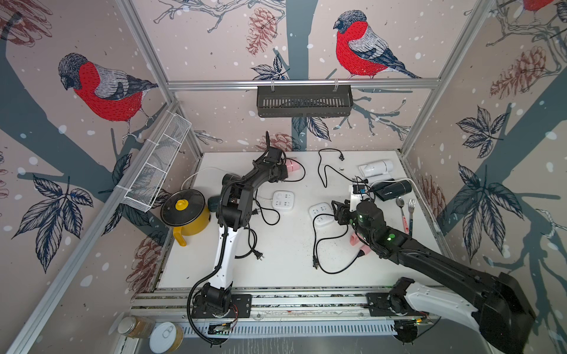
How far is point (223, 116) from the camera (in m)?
1.090
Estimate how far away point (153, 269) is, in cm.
87.2
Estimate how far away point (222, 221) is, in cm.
63.8
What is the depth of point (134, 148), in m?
0.777
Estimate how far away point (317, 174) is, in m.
1.127
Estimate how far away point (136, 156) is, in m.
0.732
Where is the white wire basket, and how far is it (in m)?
(141, 194), 0.732 m
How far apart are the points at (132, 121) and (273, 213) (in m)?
0.651
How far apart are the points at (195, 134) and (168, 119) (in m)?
0.285
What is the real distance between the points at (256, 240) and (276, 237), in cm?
8.3
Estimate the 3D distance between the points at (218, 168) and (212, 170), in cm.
3.1
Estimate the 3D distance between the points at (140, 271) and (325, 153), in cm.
99.1
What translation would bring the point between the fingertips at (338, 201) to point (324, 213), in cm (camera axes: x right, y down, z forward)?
-3.3, 6.9, 13.0
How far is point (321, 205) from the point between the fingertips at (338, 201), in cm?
16.9
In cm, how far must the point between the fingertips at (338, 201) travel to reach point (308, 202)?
20.9
